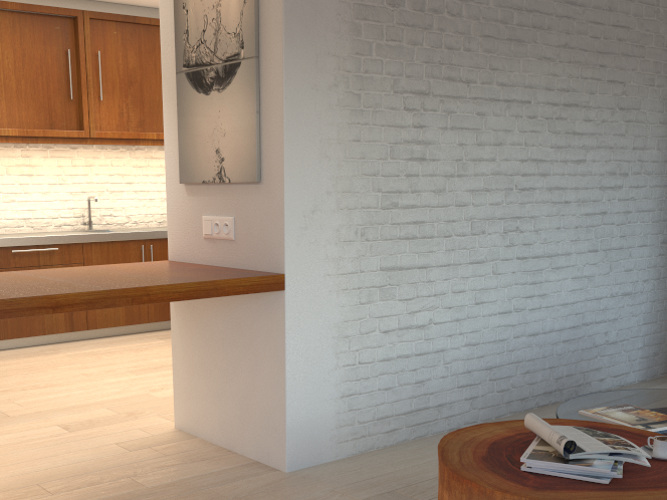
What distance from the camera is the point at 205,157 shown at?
13.9ft

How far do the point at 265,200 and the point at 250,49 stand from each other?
64 cm

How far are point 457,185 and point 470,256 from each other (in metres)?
0.38

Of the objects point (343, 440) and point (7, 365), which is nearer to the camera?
point (343, 440)

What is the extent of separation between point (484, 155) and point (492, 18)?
66 cm

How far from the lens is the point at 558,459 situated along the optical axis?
2.60 metres

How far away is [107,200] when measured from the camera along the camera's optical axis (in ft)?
26.7

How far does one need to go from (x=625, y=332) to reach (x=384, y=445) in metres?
2.15

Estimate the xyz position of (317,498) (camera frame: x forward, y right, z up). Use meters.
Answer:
(3.60, -0.06, -1.05)

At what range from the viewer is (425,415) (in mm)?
4536

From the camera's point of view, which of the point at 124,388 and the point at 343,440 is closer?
the point at 343,440

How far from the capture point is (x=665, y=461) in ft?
9.01

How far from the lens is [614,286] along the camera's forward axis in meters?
5.59

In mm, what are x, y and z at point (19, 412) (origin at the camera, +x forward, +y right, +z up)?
(4992, -1859, -948)

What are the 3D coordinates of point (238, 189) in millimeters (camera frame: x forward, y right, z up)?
(4100, -440, 275)

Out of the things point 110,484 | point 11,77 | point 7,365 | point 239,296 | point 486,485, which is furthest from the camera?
point 11,77

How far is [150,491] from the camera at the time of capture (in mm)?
3659

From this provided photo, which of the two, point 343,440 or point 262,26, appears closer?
point 262,26

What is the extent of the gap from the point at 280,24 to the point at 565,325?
101 inches

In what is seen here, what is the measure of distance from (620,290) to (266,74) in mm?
2885

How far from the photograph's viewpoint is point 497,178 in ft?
15.7

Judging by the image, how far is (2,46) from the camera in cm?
708

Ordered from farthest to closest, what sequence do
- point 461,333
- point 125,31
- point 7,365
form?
point 125,31, point 7,365, point 461,333
